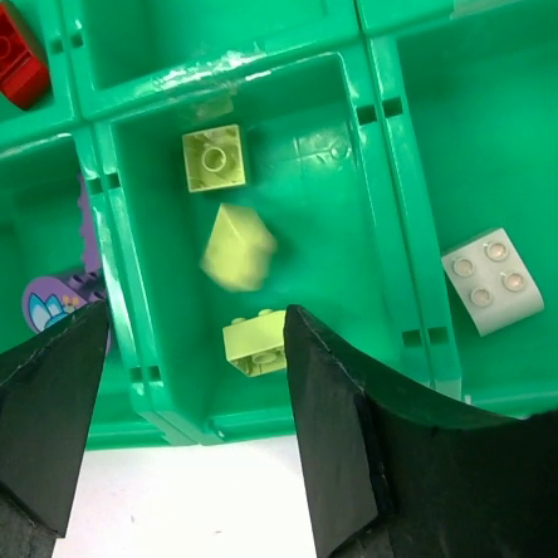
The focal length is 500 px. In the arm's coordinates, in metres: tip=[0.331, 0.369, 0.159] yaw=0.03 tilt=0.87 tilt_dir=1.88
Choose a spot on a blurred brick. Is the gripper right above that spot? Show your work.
Blurred brick: at (239, 246)
Going straight down, the gripper lands at: (278, 276)
Error right in the image ≈ -0.013 m
Error up in the image ≈ 0.017 m
Image right, in the arm's axes = (cos(yaw), sin(yaw)) = (cos(0.03), sin(0.03)) = (1.000, 0.030)
Image up, in the arm's axes = (-sin(yaw), cos(yaw)) = (-0.030, 1.000)
Move = error right × image right + error up × image up = -0.013 × (1.000, 0.030) + 0.017 × (-0.030, 1.000) = (-0.014, 0.017) m
Target = tip + move = (0.331, 0.369) + (-0.014, 0.017) = (0.317, 0.386) m
Length of the move = √((-0.014)² + 0.017²) = 0.022 m
Lined up (within 0.02 m)? 0.022 ≥ 0.02, so no
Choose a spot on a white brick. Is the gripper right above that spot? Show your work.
White brick: at (488, 279)
Going straight down, the gripper lands at: (278, 276)
Error right in the image ≈ 0.103 m
Error up in the image ≈ 0.003 m
Image right, in the arm's axes = (cos(yaw), sin(yaw)) = (cos(0.03), sin(0.03)) = (1.000, 0.030)
Image up, in the arm's axes = (-sin(yaw), cos(yaw)) = (-0.030, 1.000)
Move = error right × image right + error up × image up = 0.103 × (1.000, 0.030) + 0.003 × (-0.030, 1.000) = (0.103, 0.006) m
Target = tip + move = (0.331, 0.369) + (0.103, 0.006) = (0.434, 0.375) m
Length of the move = √(0.103² + 0.006²) = 0.103 m
Lined up (within 0.02 m)? 0.103 ≥ 0.02, so no
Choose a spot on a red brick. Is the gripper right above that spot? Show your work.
Red brick: at (9, 52)
Going straight down, the gripper lands at: (278, 276)
Error right in the image ≈ -0.155 m
Error up in the image ≈ 0.131 m
Image right, in the arm's axes = (cos(yaw), sin(yaw)) = (cos(0.03), sin(0.03)) = (1.000, 0.030)
Image up, in the arm's axes = (-sin(yaw), cos(yaw)) = (-0.030, 1.000)
Move = error right × image right + error up × image up = -0.155 × (1.000, 0.030) + 0.131 × (-0.030, 1.000) = (-0.159, 0.126) m
Target = tip + move = (0.331, 0.369) + (-0.159, 0.126) = (0.172, 0.495) m
Length of the move = √((-0.159)² + 0.126²) = 0.203 m
Lined up (within 0.02 m)? 0.203 ≥ 0.02, so no
